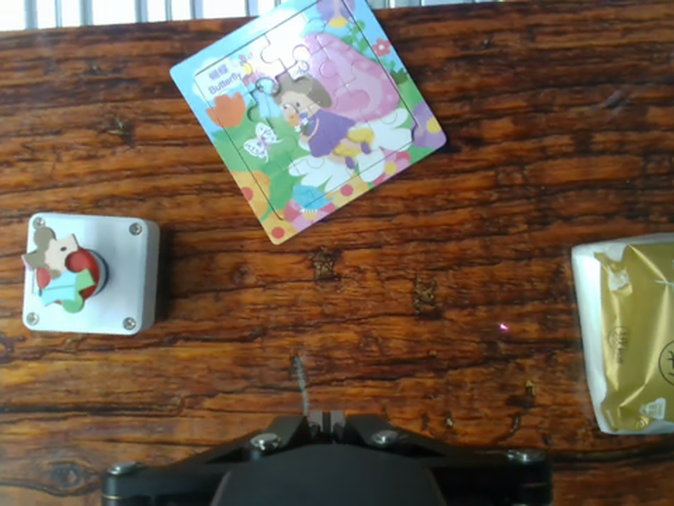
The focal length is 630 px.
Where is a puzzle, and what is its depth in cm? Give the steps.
Pixel: (313, 113)
Edge pixels: (222, 158), (394, 54)
Apparent size = sqrt((394 - 222)**2 + (158 - 54)**2) = 201 px
Real size ~ 14.5 cm
Distance = focal length * real size / apparent size = 630 * 14.5 / 201 = 45.4 cm
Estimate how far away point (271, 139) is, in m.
0.458
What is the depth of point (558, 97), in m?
0.468
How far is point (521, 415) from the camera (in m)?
0.461
